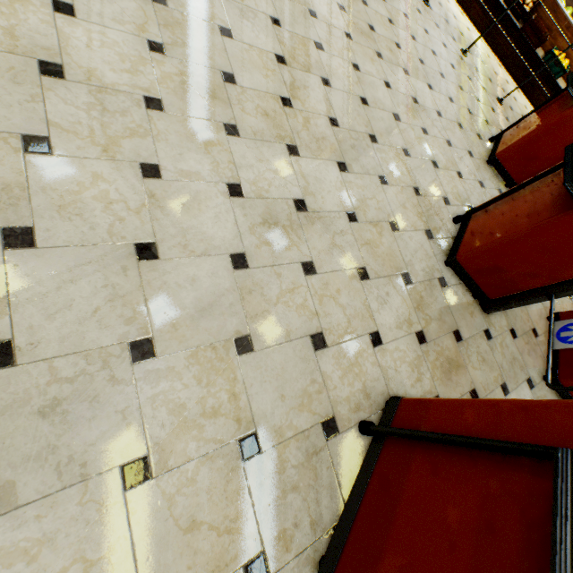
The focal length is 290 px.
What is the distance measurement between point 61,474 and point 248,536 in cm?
73

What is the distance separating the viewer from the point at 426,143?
3.04 metres

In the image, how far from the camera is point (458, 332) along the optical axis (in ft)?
7.43

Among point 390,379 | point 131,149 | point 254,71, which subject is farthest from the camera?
point 254,71

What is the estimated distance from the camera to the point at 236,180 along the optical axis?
66.2 inches

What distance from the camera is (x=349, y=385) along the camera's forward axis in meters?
1.61

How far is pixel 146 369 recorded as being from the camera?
3.82ft

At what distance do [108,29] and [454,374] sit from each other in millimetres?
3052

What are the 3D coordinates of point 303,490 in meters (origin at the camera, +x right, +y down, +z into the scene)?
(0.08, 0.93, 1.31)

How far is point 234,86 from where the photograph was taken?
1.92 m

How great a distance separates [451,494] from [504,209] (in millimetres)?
2252

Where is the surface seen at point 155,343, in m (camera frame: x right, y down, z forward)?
(-0.55, 0.24, 1.21)

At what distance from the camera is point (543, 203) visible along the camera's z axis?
6.64 ft

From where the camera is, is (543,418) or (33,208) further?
(33,208)

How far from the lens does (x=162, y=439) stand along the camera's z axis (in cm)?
112

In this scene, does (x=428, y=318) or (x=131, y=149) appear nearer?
(x=131, y=149)

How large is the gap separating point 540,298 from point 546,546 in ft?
6.47

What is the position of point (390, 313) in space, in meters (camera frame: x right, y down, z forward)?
(0.71, 0.19, 1.96)

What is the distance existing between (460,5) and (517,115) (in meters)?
2.59

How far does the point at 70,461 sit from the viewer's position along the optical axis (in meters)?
0.97

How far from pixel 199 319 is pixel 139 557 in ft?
2.80

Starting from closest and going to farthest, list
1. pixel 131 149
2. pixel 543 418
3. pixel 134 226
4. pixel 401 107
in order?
pixel 543 418 < pixel 134 226 < pixel 131 149 < pixel 401 107

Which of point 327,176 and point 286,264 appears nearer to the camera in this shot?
point 286,264
